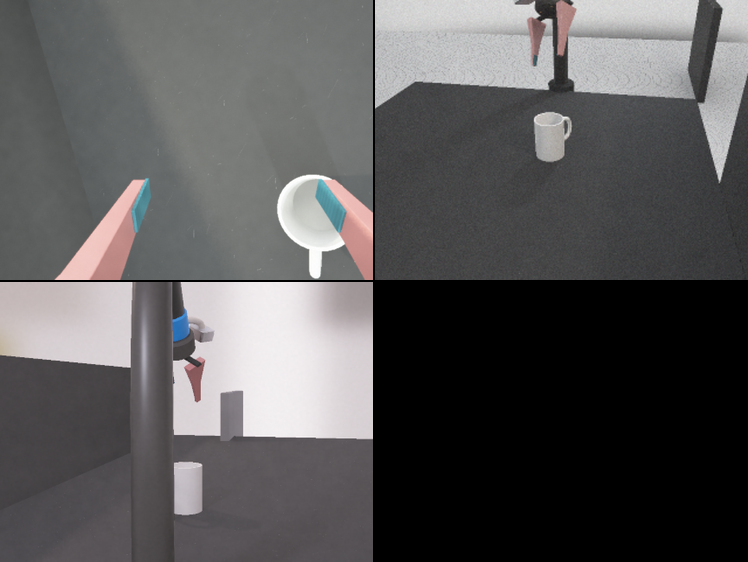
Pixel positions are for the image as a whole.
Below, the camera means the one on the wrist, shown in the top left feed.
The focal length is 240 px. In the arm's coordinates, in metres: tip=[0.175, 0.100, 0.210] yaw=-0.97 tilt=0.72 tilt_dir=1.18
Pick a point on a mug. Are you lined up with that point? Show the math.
Mug: pixel (308, 220)
Where the gripper would land, going straight down: (297, 183)
Gap right in the image ≈ 0.011 m
Gap up in the image ≈ -0.048 m
Image right, in the arm's axes = (cos(yaw), sin(yaw)) = (cos(-0.97), sin(-0.97)) = (0.565, -0.825)
Image up, in the arm's axes = (-sin(yaw), cos(yaw)) = (0.825, 0.565)
Move = gap right × image right + gap up × image up = 0.011 × (0.565, -0.825) + (-0.048) × (0.825, 0.565) = (-0.033, -0.036) m
Goal = tip + move = (0.175, 0.100) + (-0.033, -0.036) = (0.142, 0.064) m
Length of the move = √((-0.033)² + (-0.036)²) = 0.049 m
Lined up (within 0.02 m)? 0.049 ≥ 0.02, so no
